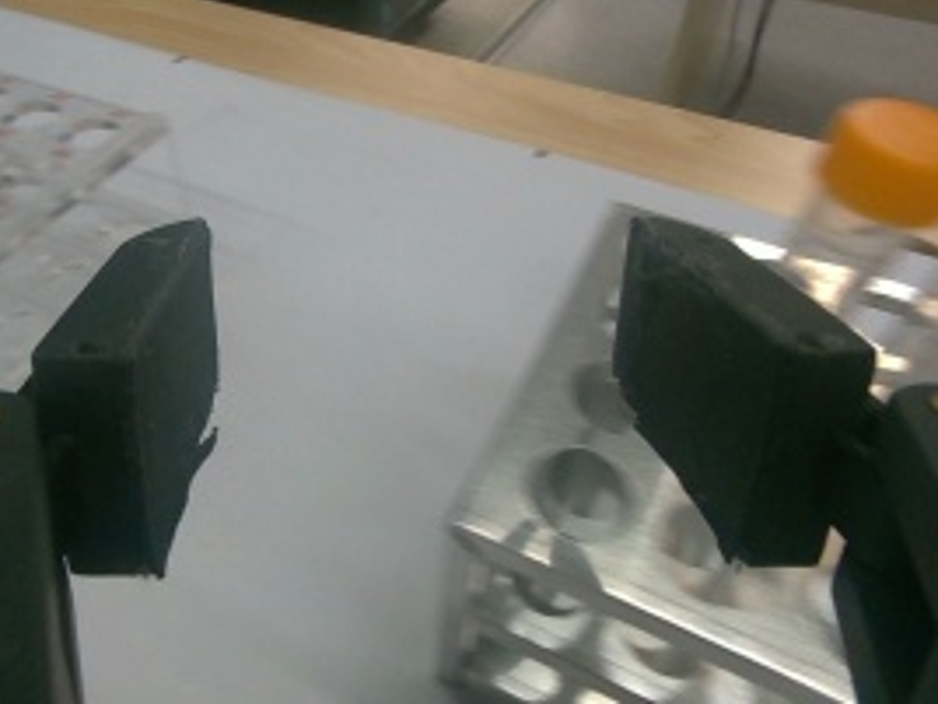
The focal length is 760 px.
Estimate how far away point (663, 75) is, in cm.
177.9
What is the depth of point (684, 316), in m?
0.088
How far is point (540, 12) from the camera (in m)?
2.016
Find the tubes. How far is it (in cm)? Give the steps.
Location: (908, 162)
Edges: (827, 151), (911, 230)
Span in pixels = √((911 - 827)² + (230 - 151)²) = 115 px
True span ≈ 1.7 cm
Distance from the camera = focal length × true span / span in pixels = 760 × 1.7 / 115 = 11.2 cm
